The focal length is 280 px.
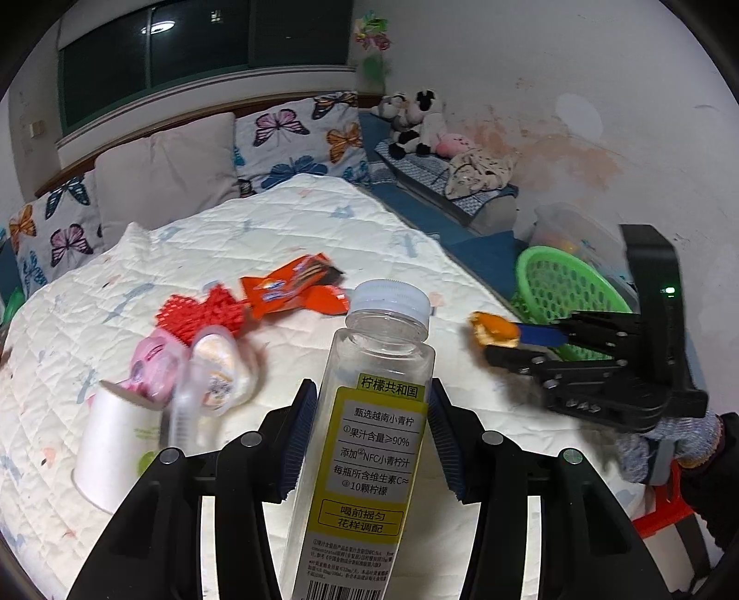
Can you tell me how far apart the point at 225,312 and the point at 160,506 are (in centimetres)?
18.2

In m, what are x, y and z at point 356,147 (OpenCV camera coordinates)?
(-0.051, -0.719, 1.072)

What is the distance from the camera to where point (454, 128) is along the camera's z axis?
1.086 meters

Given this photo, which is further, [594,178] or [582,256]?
[594,178]

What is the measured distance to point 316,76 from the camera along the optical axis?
1.361 metres

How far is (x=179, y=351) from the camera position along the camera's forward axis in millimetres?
191

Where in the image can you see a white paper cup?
[111,443]

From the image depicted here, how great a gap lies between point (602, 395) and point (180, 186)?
1.121 metres

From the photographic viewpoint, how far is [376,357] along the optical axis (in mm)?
112

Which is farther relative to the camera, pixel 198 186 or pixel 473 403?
pixel 198 186

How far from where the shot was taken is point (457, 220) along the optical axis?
41.49 inches

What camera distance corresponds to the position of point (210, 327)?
0.193 m

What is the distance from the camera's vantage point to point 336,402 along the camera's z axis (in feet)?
0.322

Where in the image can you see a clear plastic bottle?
[370,416]

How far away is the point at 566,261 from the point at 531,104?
0.812 meters

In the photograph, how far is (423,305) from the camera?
0.409 feet

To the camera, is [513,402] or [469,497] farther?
[513,402]

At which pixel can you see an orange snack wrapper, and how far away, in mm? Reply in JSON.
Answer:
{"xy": [296, 286], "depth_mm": 263}

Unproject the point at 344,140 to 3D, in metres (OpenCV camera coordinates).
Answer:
(-0.100, -0.719, 1.014)

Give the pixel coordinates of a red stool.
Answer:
(665, 508)

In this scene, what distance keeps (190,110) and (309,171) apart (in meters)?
1.048
